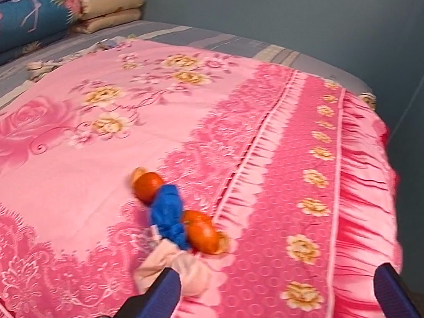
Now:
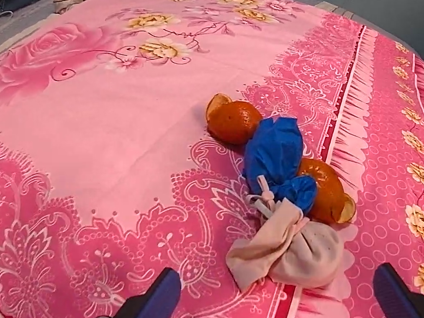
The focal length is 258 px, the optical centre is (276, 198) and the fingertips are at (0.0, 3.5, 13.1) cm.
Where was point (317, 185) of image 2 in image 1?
[187, 229]
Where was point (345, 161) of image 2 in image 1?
[236, 206]
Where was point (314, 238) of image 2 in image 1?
[180, 263]
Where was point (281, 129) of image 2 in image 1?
[168, 193]
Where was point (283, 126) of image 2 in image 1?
[170, 191]
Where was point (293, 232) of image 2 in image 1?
[171, 260]
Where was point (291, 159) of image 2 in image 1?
[174, 212]
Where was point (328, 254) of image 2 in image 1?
[186, 272]
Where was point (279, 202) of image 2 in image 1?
[163, 241]
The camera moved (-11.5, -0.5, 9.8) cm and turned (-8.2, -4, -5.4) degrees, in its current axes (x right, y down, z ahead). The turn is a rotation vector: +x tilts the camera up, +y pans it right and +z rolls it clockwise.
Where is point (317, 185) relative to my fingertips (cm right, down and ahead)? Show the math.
Match in image 1: (187, 229)
Lens distortion: small
Corrected for the turn = (187, 229) rotated by (8.2, 4, 5.4) degrees = (206, 184)
Parallax in x = 206 - 317 = -111 px
Pixels from centre = 206 - 276 = -70 px
Depth = (focal length * move right - pixels from centre * move ahead) / parallax = (258 * (-11.5) - (-70) * 9.8) / (-111) = (-2967 - (-686)) / (-111) = -2281 / (-111) = 20.5 cm
Right of the camera = (x - centre x) * depth / focal length = (317 - 276) * 20.5 / 258 = 3.3 cm
Down from the camera = (y - centre y) * depth / focal length = (185 - 198) * 20.5 / 258 = -1.0 cm
From the fingertips = (right, down, depth) - fingertips = (3.3, -1.0, 20.5) - (0.0, 3.5, 13.1) = (3.3, -4.5, 7.4) cm
Between the fingers? no
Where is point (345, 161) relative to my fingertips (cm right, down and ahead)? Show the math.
Match in image 1: (236, 206)
Lens distortion: small
Corrected for the turn = (236, 206) rotated by (8.2, 4, 5.4) degrees = (255, 166)
Parallax in x = 255 - 345 = -90 px
Pixels from centre = 255 - 276 = -21 px
Depth = (focal length * move right - pixels from centre * move ahead) / parallax = (258 * (-11.5) - (-21) * 9.8) / (-90) = (-2967 - (-205.8)) / (-90) = -2761.2 / (-90) = 30.7 cm
Right of the camera: about 8.5 cm
Down from the camera: about -4.6 cm
From the fingertips = (right, down, depth) - fingertips = (8.5, -4.6, 30.7) - (0.0, 3.5, 13.1) = (8.5, -8.1, 17.6) cm
Between the fingers? no
